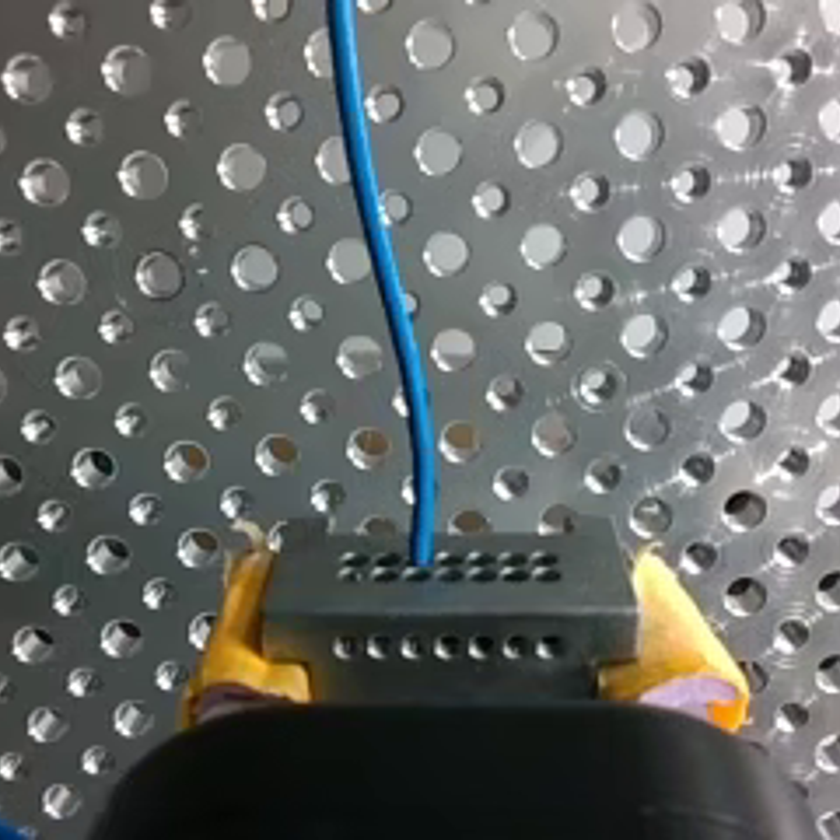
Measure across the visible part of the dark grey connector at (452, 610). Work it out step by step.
Actual size ≈ 4.1 cm
Edge pixels: (264, 610), (635, 610)
Size in pixels = 635 - 264 = 371 px
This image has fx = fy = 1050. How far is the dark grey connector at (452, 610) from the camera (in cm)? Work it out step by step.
Distance from the camera = focal length × actual size / size in pixels = 1050 × 4.1 / 371 = 11.6 cm
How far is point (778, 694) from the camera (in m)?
0.241
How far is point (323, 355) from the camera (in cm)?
22.3
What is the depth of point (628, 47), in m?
0.207
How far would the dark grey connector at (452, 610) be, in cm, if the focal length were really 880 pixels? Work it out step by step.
Distance from the camera = focal length × actual size / size in pixels = 880 × 4.1 / 371 = 9.7 cm
